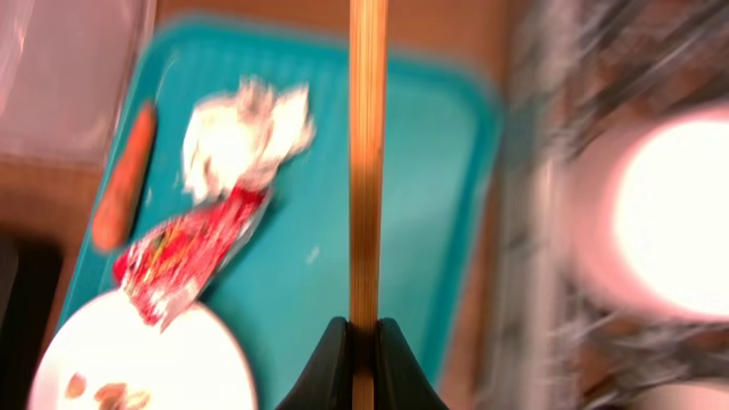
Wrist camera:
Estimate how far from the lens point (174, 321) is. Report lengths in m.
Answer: 0.277 meters, roughly.
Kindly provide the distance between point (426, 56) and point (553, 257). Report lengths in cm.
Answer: About 18.8 centimeters.
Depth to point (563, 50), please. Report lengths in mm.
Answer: I'd estimate 179 millimeters.
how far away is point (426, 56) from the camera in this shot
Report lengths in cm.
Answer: Its depth is about 28.9 centimeters.
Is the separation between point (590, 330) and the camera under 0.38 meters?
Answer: yes
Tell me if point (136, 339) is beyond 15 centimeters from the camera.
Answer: yes
